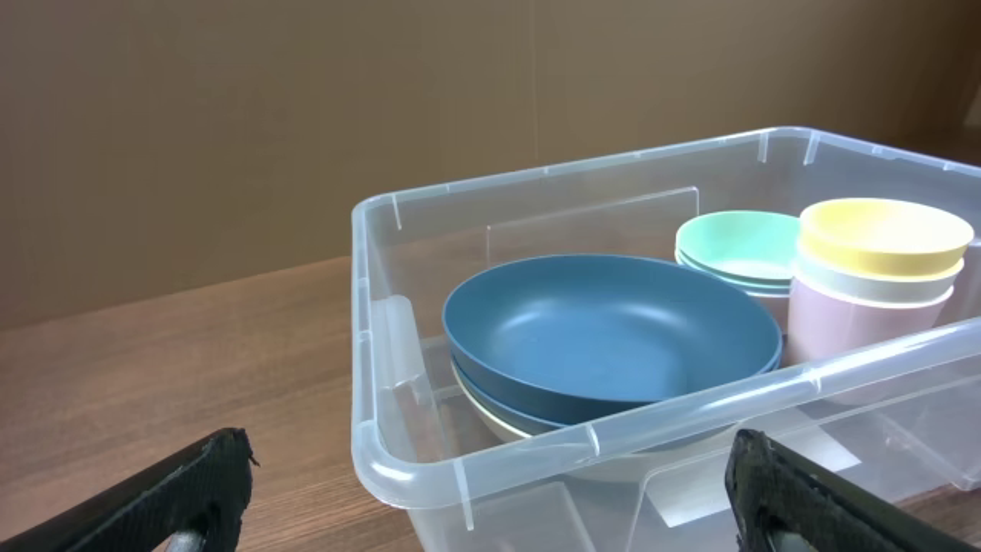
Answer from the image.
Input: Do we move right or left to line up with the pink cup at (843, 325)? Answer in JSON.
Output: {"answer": "right"}
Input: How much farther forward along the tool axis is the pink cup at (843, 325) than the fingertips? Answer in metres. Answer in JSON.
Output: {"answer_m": 0.166}
